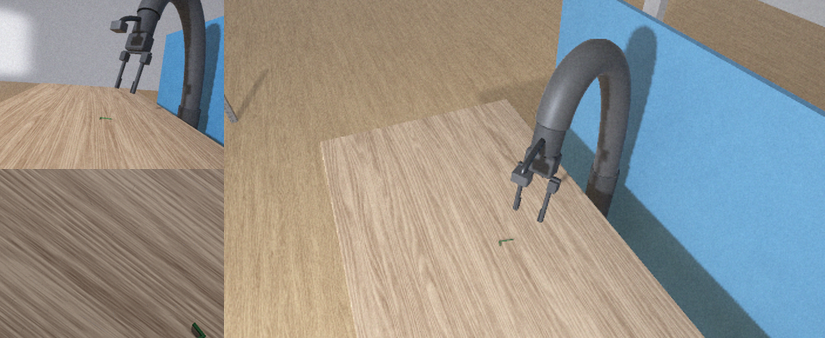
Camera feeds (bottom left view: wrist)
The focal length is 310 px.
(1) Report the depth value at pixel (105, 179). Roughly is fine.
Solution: 0.29 m.
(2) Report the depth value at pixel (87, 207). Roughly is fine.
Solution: 0.28 m.
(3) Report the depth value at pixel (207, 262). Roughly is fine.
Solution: 0.27 m.
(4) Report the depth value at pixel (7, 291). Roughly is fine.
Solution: 0.27 m.
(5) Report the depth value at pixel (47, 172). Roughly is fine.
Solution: 0.29 m.
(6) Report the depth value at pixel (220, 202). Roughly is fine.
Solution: 0.28 m.
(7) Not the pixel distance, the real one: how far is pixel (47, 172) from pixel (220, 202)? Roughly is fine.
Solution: 0.16 m.
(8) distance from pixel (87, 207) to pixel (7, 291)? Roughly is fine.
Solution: 0.10 m.
